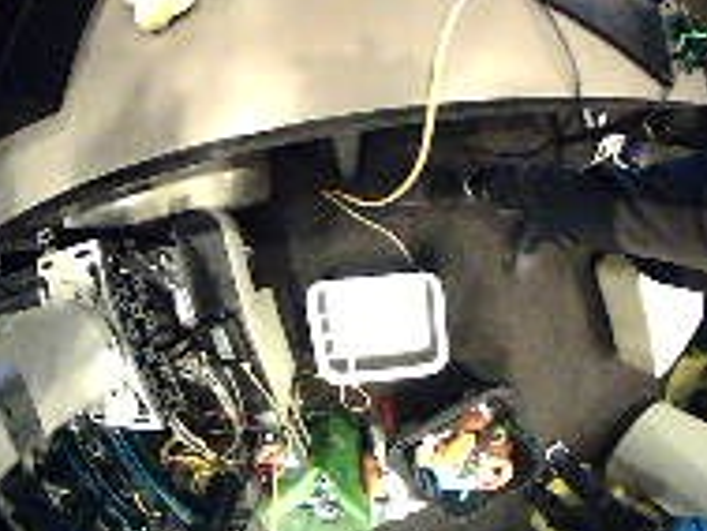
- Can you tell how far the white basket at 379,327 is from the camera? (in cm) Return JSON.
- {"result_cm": 91}
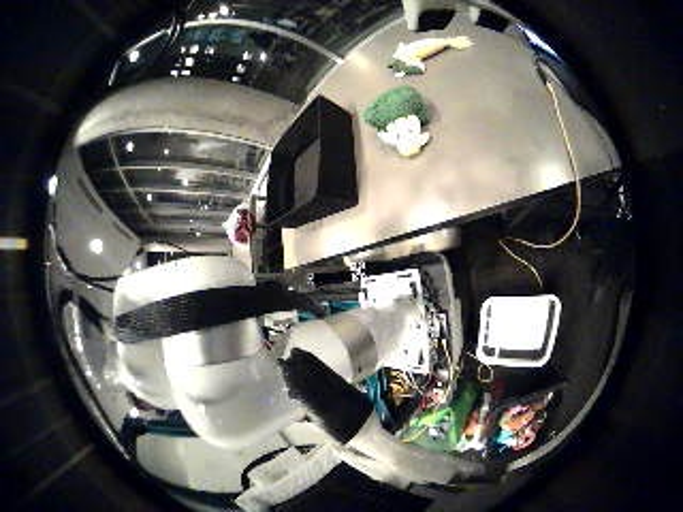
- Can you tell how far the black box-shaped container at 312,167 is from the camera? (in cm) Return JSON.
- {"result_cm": 61}
